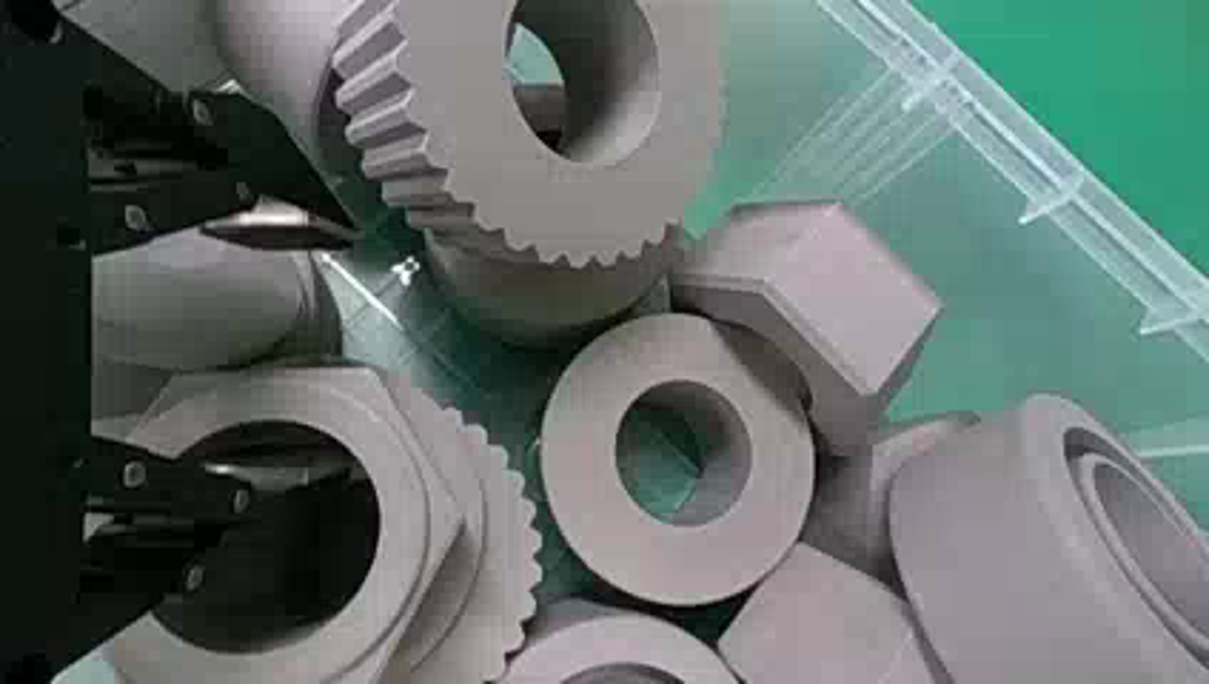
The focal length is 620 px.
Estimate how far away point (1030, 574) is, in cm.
15.3
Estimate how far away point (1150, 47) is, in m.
0.402
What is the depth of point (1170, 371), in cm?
18.3
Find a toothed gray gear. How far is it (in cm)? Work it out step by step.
Pixel: (580, 203)
Edges: (346, 133), (719, 133)
Span in the image = 719 − 346 = 373 px
True span ≈ 11.0 cm
Distance = focal length × true span / span in the image = 620 × 11.0 / 373 = 18.3 cm
